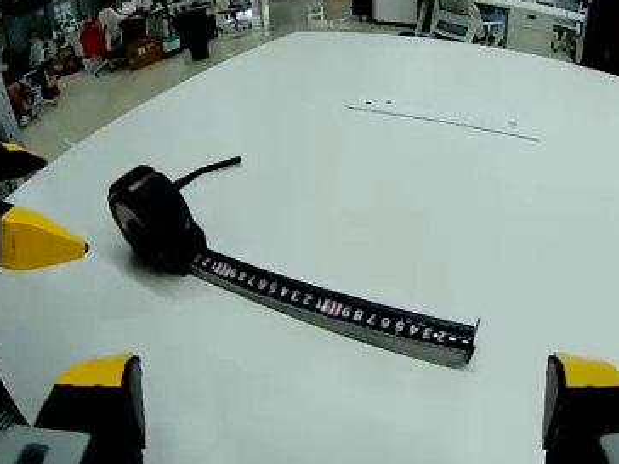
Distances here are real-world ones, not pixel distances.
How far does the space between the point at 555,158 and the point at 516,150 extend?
0.057 m

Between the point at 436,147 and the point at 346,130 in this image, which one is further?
the point at 346,130

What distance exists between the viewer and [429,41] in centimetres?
89.2

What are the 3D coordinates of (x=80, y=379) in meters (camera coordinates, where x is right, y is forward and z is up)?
(-0.065, 0.081, -0.043)

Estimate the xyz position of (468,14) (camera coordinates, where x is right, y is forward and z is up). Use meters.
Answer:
(1.199, 2.192, 1.657)

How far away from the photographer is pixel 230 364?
236 mm

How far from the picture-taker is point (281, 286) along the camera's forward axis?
10.74 inches

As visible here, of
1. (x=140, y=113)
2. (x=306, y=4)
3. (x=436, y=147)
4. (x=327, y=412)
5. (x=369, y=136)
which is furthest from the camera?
(x=306, y=4)

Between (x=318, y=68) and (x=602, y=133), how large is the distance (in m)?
0.582

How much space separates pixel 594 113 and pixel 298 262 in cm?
61.8

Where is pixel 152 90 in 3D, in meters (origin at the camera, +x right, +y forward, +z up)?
(-1.585, 3.113, 1.334)

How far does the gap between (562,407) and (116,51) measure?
5.353 metres

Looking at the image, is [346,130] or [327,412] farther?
[346,130]

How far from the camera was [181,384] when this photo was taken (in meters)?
0.224

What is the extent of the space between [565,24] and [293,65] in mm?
2989

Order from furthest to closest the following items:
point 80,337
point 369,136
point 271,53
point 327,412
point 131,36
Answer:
point 131,36, point 271,53, point 369,136, point 80,337, point 327,412

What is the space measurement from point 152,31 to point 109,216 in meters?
4.964

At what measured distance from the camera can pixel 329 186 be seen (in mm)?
383

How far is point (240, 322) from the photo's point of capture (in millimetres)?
263

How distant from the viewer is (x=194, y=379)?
0.228 m

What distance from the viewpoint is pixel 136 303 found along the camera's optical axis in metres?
0.282

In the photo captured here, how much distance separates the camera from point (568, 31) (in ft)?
7.228

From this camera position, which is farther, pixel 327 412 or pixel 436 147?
pixel 436 147
